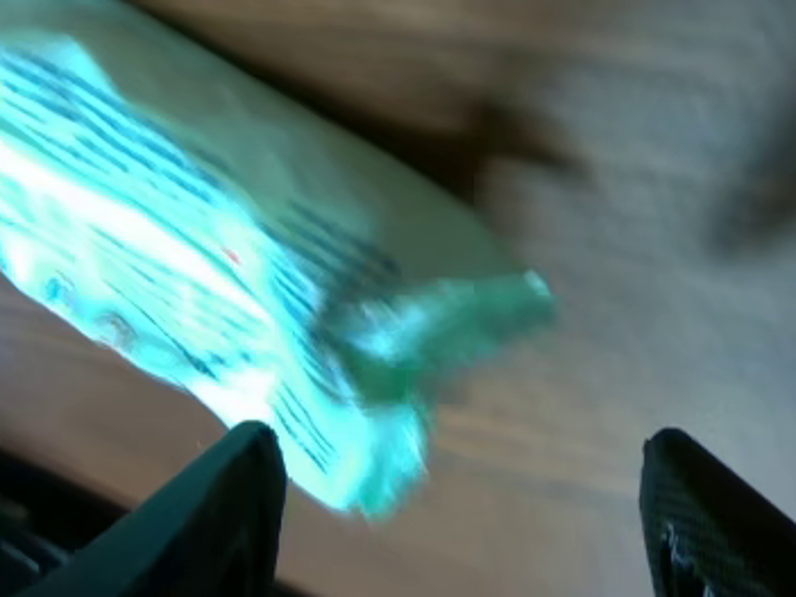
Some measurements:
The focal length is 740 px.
Measured only along the gripper's pointing direction, how far away from the fingertips is the pale green packet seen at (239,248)? Answer in mm. No need to be exact. Leave out the unit.
21
For alignment with the pale green packet, would you move the gripper left or right?
left
